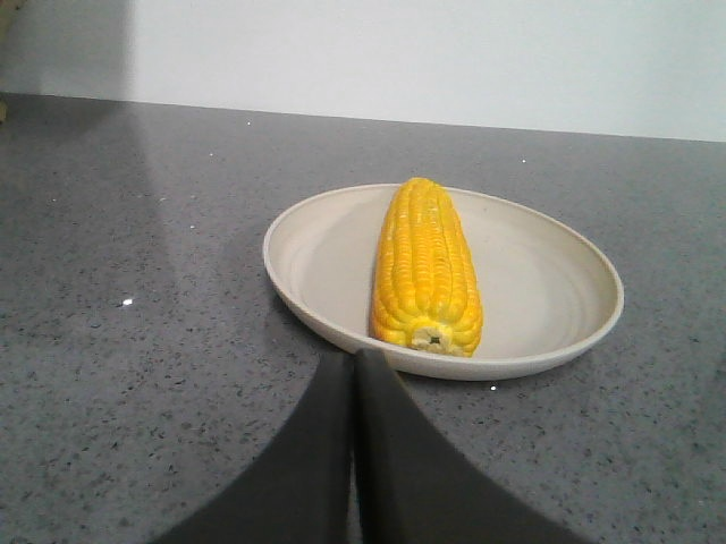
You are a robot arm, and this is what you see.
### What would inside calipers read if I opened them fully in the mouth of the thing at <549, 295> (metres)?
0.19

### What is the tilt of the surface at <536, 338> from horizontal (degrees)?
15

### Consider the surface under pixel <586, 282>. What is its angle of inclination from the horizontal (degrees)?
42

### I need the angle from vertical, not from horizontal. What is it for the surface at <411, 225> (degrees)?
70

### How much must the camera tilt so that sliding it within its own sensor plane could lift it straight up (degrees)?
31

